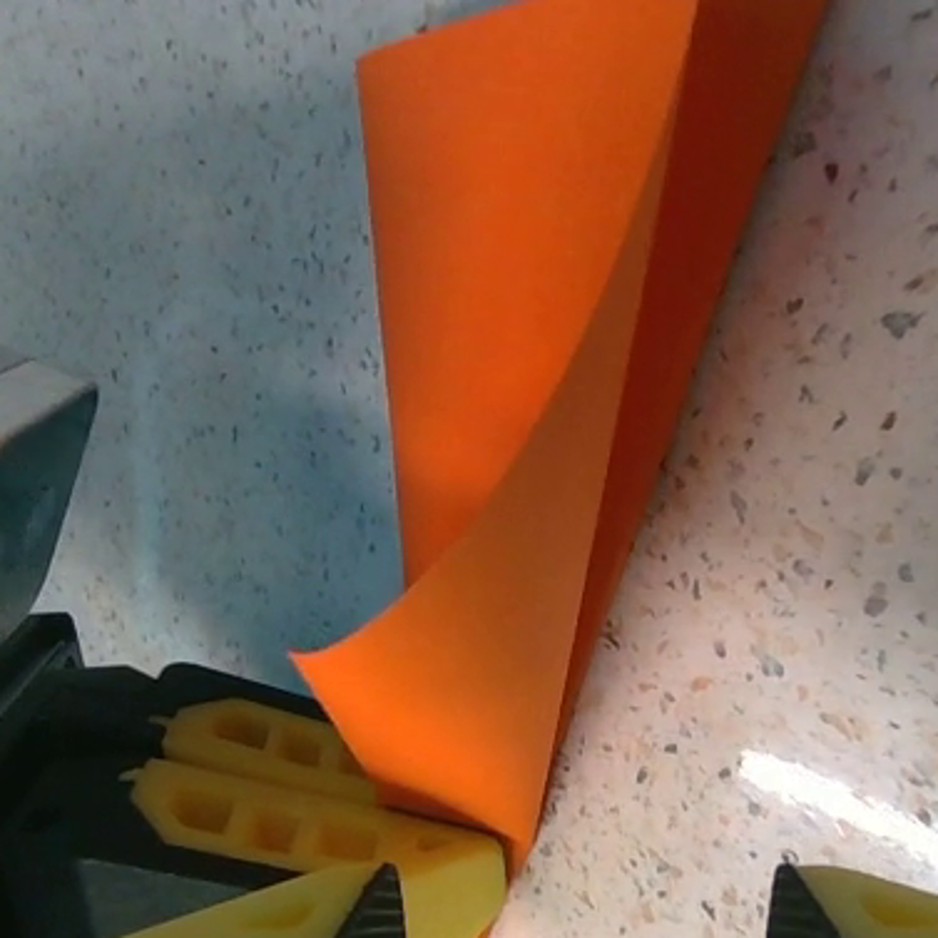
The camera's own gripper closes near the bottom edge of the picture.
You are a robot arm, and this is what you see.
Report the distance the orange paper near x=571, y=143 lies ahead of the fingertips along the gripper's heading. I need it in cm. 9.0 centimetres
